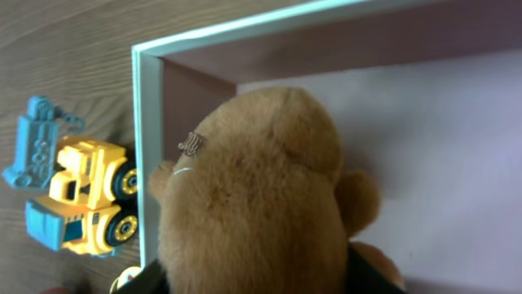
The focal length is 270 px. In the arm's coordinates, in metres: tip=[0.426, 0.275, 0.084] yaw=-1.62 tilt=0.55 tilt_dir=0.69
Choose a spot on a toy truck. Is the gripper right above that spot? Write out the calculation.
Toy truck: pixel (82, 219)
Where the gripper would land: (310, 194)
Gap right in the picture ≈ -0.164 m
Gap up in the picture ≈ -0.026 m
Picture right, in the arm's axes = (cos(yaw), sin(yaw)) = (cos(-1.62), sin(-1.62)) = (-0.049, -0.999)
Picture up, in the arm's axes = (-sin(yaw), cos(yaw)) = (0.999, -0.049)
Move = gap right * picture right + gap up * picture up = -0.164 * (-0.049, -0.999) + (-0.026) * (0.999, -0.049) = (-0.018, 0.165) m
Goal = tip + move = (0.426, 0.275) + (-0.018, 0.165) = (0.408, 0.440) m
Distance to move = sqrt((-0.018)^2 + 0.165^2) = 0.166 m
Lined up (within 0.02 m)? 0.166 >= 0.02, so no
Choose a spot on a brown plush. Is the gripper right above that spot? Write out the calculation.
Brown plush: pixel (265, 207)
Where the gripper would land: (310, 194)
Gap right in the picture ≈ 0.012 m (as if seen from straight overhead; perspective puts the point's pixel left of the landing spot)
Gap up in the picture ≈ 0.020 m (as if seen from straight overhead; perspective puts the point's pixel below the landing spot)
Picture right, in the arm's axes = (cos(yaw), sin(yaw)) = (cos(-1.62), sin(-1.62)) = (-0.049, -0.999)
Picture up, in the arm's axes = (-sin(yaw), cos(yaw)) = (0.999, -0.049)
Move = gap right * picture right + gap up * picture up = 0.012 * (-0.049, -0.999) + 0.020 * (0.999, -0.049) = (0.019, -0.013) m
Goal = tip + move = (0.426, 0.275) + (0.019, -0.013) = (0.445, 0.262) m
Distance to move = sqrt(0.019^2 + (-0.013)^2) = 0.023 m
Lined up (within 0.02 m)? 0.023 >= 0.02, so no
